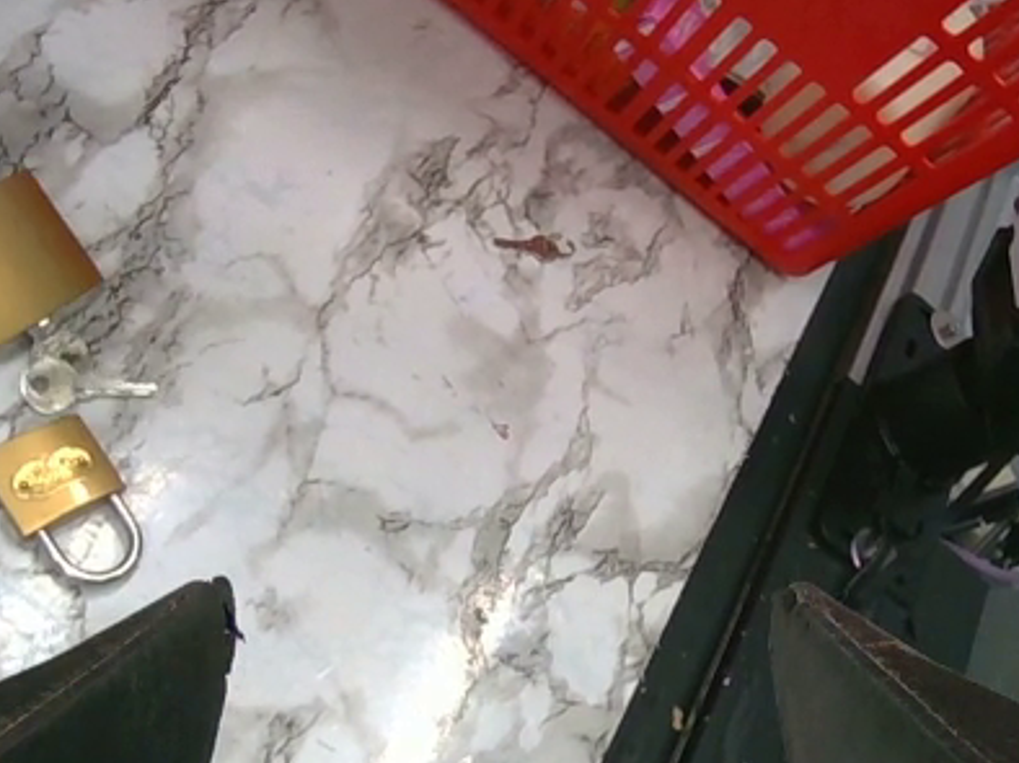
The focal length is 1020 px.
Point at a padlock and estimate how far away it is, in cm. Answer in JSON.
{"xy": [45, 474], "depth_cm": 33.3}
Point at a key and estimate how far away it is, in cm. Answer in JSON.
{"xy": [55, 384], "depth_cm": 35.7}
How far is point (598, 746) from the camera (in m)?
0.408
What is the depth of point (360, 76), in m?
0.475
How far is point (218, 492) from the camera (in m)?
0.371
